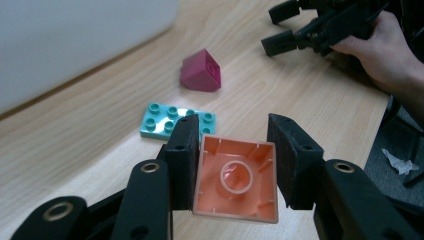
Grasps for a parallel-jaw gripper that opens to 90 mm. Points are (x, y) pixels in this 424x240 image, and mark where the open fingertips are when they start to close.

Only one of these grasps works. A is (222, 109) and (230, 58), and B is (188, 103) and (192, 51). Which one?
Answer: B

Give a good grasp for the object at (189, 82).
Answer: [[164, 62], [239, 87]]

